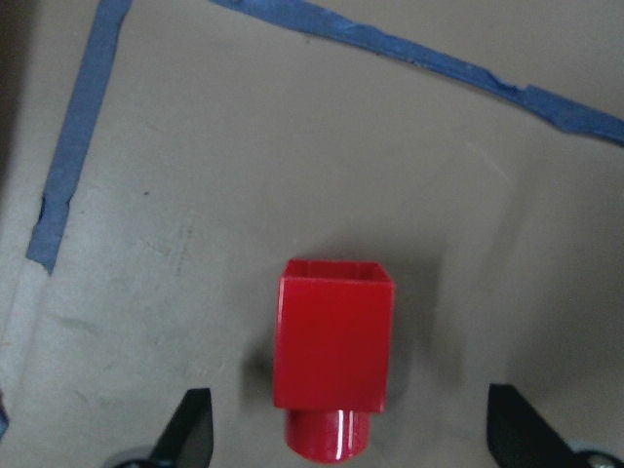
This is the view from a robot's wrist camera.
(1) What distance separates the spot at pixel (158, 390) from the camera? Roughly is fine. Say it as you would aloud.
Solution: sixteen centimetres
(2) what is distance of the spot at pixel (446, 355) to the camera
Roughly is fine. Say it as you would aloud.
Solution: fifteen centimetres
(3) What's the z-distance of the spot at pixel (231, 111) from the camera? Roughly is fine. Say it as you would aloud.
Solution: fifteen centimetres
